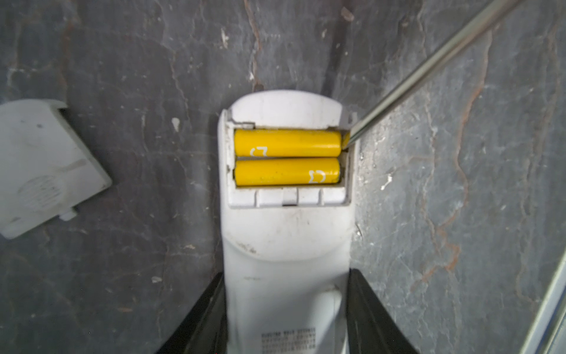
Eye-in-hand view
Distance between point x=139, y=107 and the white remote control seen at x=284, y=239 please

0.082 meters

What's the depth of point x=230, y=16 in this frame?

0.085 meters

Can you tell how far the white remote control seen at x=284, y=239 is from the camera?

0.079 meters

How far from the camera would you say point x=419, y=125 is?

0.097 meters

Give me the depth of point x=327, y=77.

0.091 meters

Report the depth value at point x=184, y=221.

0.094 meters

